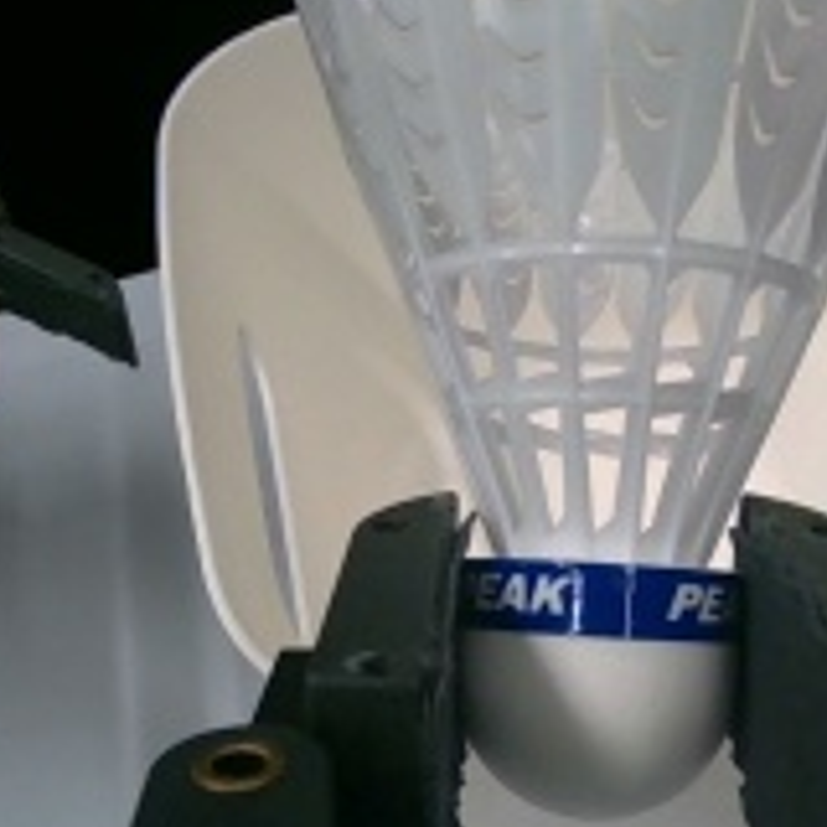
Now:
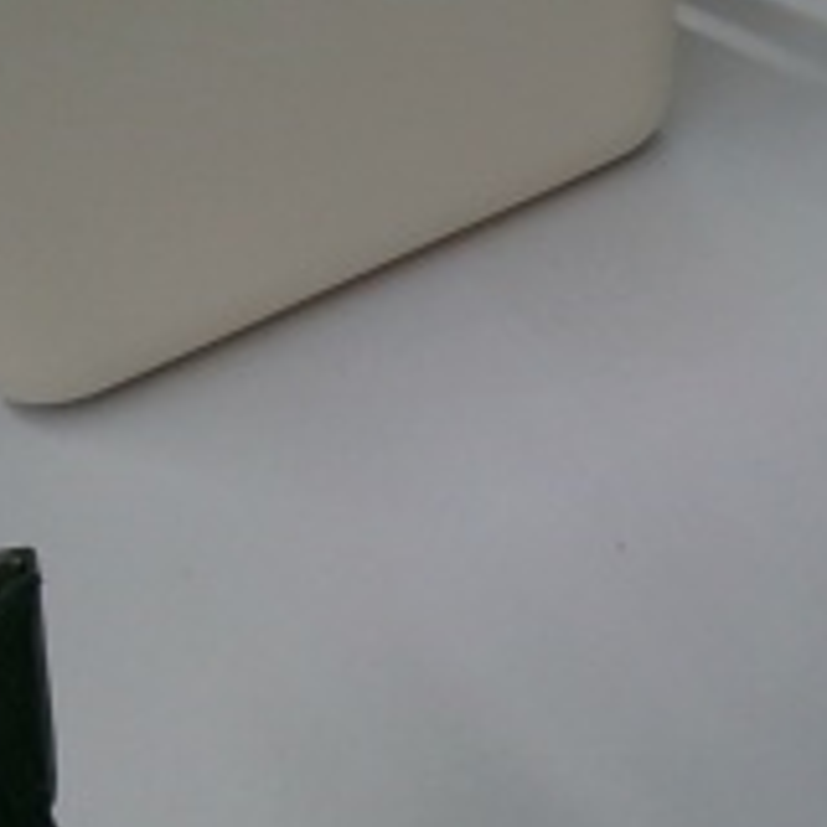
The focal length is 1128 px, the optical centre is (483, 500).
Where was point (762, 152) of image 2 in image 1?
out of view
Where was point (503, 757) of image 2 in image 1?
out of view
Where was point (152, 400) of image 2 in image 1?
out of view
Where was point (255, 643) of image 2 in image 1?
out of view
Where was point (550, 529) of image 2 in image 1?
out of view
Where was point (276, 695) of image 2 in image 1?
out of view
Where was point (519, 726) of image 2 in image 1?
out of view
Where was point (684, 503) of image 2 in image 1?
out of view
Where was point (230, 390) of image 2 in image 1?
out of view
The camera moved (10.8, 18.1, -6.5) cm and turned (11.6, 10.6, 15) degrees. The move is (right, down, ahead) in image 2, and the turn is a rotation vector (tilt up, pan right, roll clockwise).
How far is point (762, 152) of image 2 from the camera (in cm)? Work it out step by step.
In image 1: out of view, so can't triangulate
Depth ≈ 35.8 cm
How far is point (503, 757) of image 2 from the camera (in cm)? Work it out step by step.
In image 1: out of view, so can't triangulate
Depth ≈ 22.3 cm
